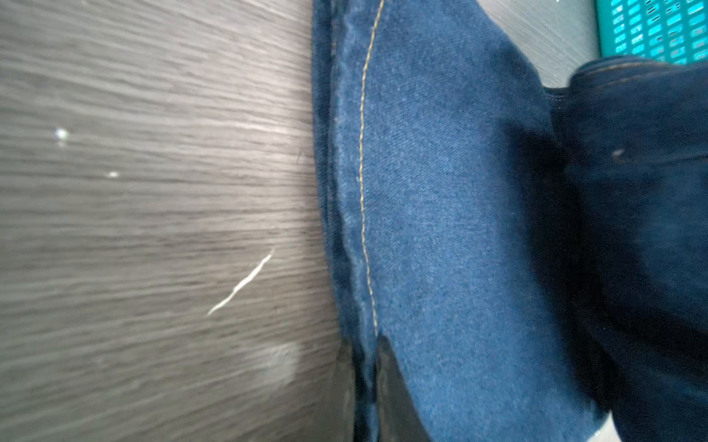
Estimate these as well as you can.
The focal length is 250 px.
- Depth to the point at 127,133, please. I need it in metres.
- Approximately 0.067 m.
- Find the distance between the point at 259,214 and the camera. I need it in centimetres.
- Looks like 8.3 cm.
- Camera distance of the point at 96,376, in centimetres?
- 6.1 cm, roughly.
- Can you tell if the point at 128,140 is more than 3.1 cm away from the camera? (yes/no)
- yes
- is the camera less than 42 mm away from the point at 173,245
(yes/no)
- no
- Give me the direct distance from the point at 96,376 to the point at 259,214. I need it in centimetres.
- Close to 5.3 cm.
